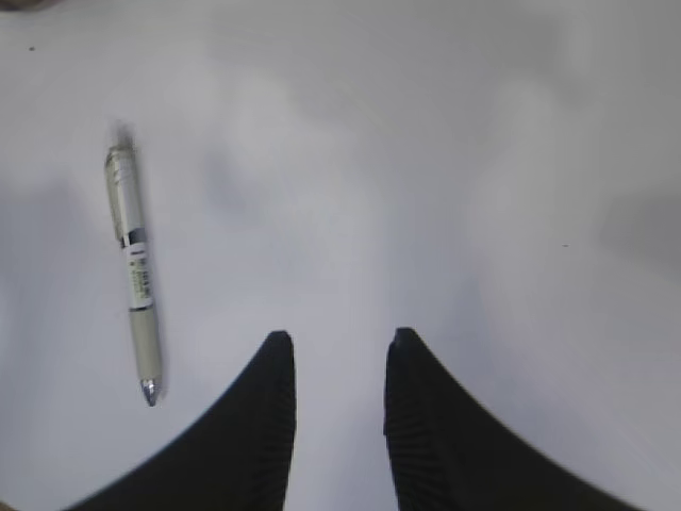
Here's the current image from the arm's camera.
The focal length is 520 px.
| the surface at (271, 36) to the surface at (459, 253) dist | 0.140 meters |
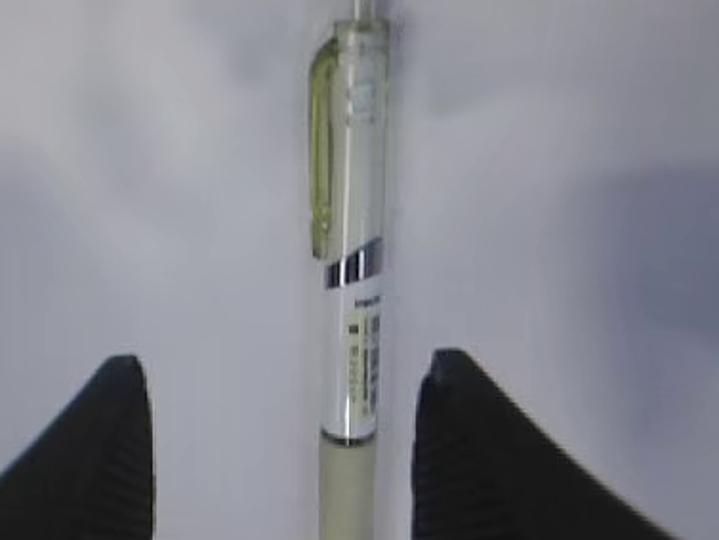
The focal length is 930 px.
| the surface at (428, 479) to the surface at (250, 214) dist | 0.097 meters |
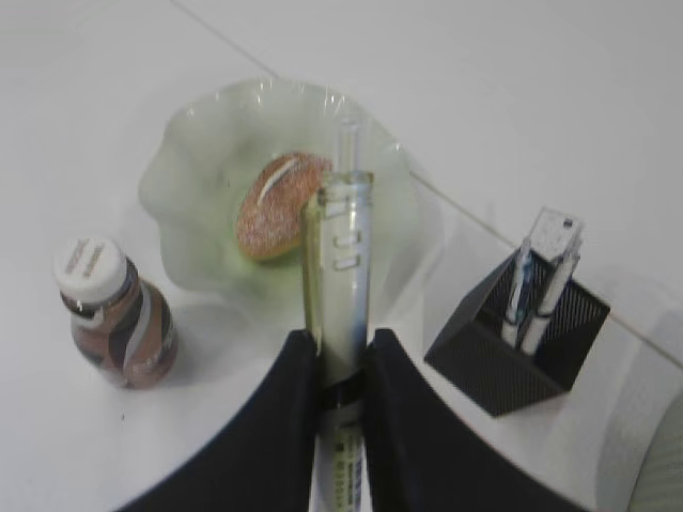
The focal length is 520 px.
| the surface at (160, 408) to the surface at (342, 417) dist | 0.313 meters |
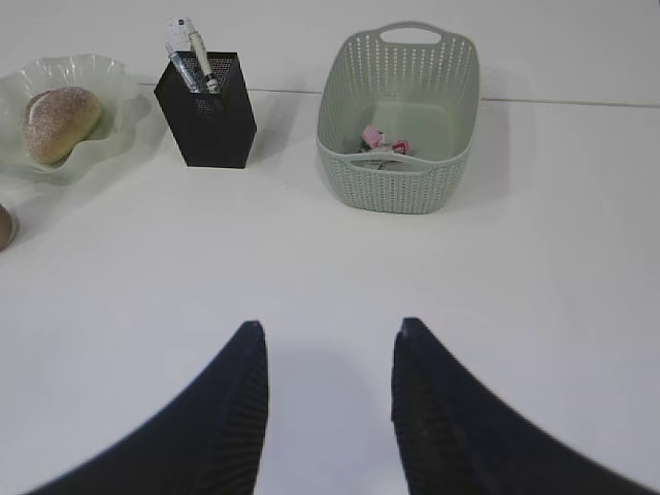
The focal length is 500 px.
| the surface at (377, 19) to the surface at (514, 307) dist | 0.502 meters |
